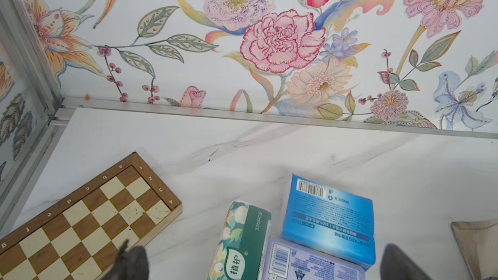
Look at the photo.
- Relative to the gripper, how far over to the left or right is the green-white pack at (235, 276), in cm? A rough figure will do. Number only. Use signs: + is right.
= -3
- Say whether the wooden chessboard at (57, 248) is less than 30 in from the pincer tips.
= Yep.
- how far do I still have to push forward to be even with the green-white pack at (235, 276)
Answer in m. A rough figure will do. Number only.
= 0.13
